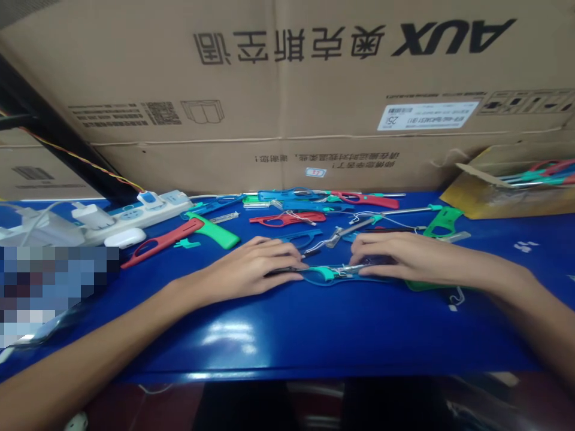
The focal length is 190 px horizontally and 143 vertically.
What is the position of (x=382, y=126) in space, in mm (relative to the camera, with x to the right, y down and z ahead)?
(163, -203, 332)

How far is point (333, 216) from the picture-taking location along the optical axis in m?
0.397

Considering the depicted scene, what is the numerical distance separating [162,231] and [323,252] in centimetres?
31.9

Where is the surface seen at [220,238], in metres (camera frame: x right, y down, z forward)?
(-0.121, 0.055, 0.345)

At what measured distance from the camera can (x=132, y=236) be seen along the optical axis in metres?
0.350

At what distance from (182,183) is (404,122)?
46.1cm

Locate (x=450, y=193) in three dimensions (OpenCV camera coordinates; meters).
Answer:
(0.355, -0.064, 0.424)

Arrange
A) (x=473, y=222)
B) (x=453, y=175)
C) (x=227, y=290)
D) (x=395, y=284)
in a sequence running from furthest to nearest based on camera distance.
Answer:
(x=453, y=175) → (x=473, y=222) → (x=395, y=284) → (x=227, y=290)

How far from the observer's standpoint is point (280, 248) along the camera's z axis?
26.7cm

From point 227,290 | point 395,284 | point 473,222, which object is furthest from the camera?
point 473,222

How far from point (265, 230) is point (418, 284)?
0.261 meters

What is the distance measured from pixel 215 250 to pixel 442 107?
0.482 meters

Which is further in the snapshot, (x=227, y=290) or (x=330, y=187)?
(x=330, y=187)

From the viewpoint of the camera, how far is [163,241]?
33.8 centimetres

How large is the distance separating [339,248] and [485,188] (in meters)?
0.312

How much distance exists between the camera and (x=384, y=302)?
0.846ft

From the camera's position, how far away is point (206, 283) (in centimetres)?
21.9

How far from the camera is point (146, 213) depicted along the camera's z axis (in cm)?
37.7

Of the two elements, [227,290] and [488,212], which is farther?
[488,212]

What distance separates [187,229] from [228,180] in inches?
6.62

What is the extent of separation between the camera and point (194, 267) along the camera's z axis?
313 millimetres

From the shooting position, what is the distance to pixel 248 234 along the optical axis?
1.175 feet
